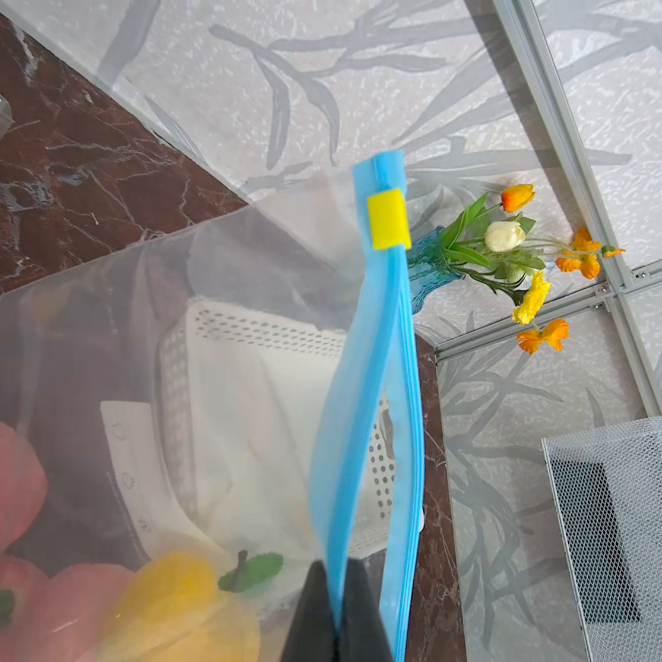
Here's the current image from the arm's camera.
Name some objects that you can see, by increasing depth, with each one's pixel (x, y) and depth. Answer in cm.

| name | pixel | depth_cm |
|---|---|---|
| artificial flower | [501, 236] | 49.3 |
| artificial flower | [533, 300] | 56.4 |
| artificial flower | [514, 198] | 58.3 |
| blue glass vase | [428, 271] | 61.7 |
| artificial flower | [557, 331] | 62.5 |
| artificial flower | [582, 256] | 62.5 |

